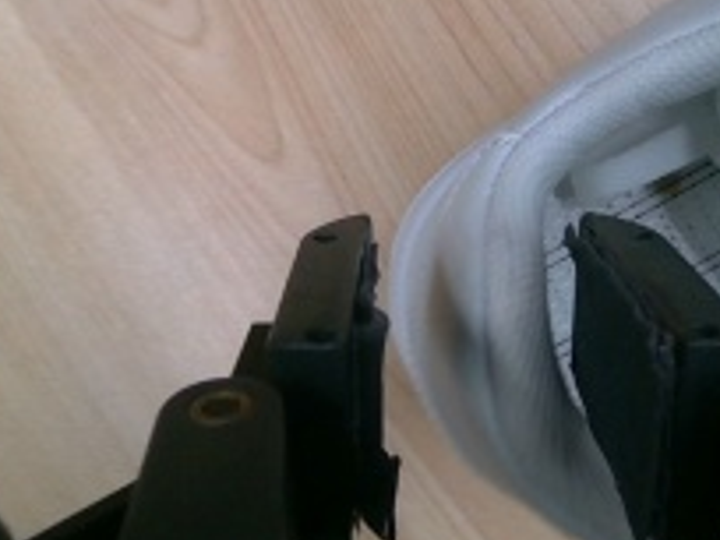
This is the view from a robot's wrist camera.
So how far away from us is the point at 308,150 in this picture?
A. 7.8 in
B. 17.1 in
A
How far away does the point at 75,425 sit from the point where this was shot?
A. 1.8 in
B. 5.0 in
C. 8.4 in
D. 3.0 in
C
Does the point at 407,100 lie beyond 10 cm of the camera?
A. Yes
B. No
A
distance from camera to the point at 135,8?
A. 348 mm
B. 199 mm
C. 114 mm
B
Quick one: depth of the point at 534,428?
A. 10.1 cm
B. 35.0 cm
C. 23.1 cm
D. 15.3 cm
A
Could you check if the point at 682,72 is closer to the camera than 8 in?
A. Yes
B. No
A
